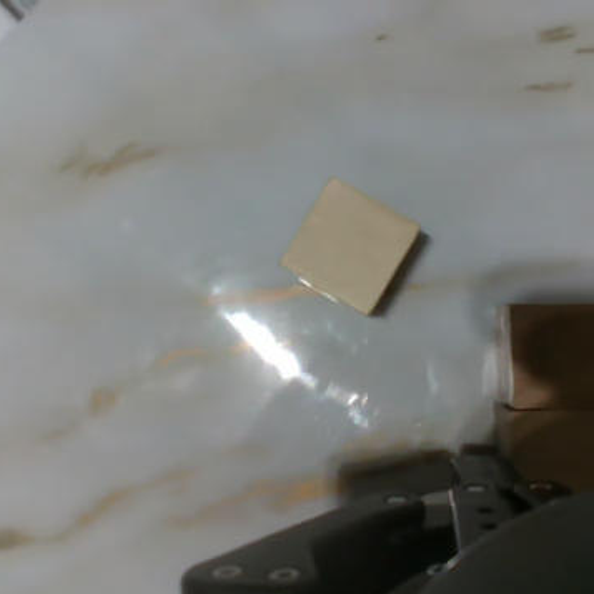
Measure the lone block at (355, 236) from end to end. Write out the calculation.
True size: about 3.0 cm
Edges: (323, 292), (377, 200)
Apparent size = sqrt((377 - 323)^2 + (292 - 200)^2) = 107 px
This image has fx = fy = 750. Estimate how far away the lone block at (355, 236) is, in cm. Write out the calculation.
Distance = focal length * true size / apparent size = 750 * 3.0 / 107 = 21.0 cm
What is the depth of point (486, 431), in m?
0.24
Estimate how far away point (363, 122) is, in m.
0.24
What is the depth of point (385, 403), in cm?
23.7
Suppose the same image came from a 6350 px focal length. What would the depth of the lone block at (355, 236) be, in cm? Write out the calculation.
Distance = focal length * true size / apparent size = 6350 * 3.0 / 107 = 178.0 cm
